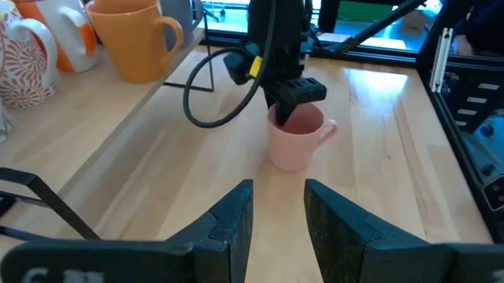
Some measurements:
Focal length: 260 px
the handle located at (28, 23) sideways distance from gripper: Left: 26cm
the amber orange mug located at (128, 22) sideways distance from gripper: Left: 16cm
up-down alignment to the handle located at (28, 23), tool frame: Up: 9cm
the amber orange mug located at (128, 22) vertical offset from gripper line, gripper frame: Up: 9cm
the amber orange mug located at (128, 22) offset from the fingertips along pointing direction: 24cm
